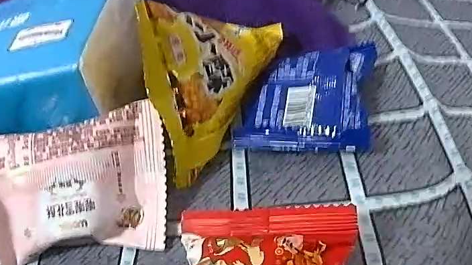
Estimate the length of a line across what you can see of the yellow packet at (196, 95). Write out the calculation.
Actual size ≈ 6.7 cm
Edges: (180, 187), (210, 20)
Size in pixels = √((210 − 180)² + (187 − 20)²) = 170 px
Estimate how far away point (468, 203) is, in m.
0.134
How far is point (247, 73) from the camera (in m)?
0.163
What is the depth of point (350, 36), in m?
0.200
